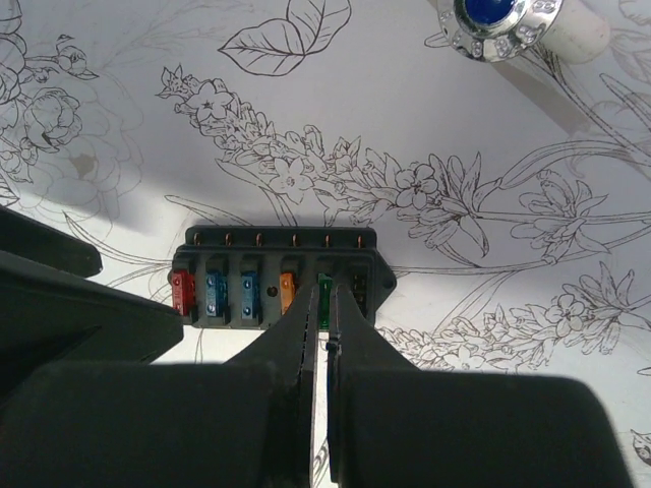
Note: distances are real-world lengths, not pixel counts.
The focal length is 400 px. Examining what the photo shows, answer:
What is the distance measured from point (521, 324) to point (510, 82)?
119 millimetres

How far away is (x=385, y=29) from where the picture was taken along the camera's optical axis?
184 mm

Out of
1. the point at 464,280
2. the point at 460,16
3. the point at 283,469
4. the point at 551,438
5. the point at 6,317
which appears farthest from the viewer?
the point at 464,280

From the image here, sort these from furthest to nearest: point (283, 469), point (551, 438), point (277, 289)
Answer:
point (277, 289)
point (283, 469)
point (551, 438)

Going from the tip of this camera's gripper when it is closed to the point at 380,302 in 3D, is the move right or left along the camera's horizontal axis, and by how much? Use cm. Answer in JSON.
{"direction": "right", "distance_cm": 3.0}

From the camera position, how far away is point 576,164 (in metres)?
0.19

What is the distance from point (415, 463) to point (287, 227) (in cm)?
17.2

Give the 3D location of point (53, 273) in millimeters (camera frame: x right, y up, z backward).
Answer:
(-69, -7, -99)

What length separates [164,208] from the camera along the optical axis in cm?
20.3

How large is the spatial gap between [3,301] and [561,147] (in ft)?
0.71

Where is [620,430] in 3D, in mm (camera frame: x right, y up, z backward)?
(155, -98, -210)

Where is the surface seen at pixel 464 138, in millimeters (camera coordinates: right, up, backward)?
(65, 51, -190)

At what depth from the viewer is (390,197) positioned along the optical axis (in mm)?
196

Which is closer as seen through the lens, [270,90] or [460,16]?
[460,16]

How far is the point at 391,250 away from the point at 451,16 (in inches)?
4.15

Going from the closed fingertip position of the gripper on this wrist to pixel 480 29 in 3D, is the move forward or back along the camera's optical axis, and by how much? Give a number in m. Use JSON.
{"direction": "back", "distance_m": 0.024}

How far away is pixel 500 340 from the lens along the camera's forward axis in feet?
0.67

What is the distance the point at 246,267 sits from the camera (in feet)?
0.56

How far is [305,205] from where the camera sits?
7.84 inches

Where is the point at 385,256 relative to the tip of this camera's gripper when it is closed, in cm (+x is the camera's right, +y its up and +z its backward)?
(3.4, 1.3, -5.2)

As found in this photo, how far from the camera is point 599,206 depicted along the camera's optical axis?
0.19 meters

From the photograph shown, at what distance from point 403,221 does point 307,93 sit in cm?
7.7

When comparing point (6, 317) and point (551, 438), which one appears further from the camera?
point (6, 317)

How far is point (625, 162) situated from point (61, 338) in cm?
23.7

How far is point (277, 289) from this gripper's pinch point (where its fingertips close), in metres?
0.03

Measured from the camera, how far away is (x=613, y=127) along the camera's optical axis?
0.18m

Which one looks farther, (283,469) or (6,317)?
(6,317)
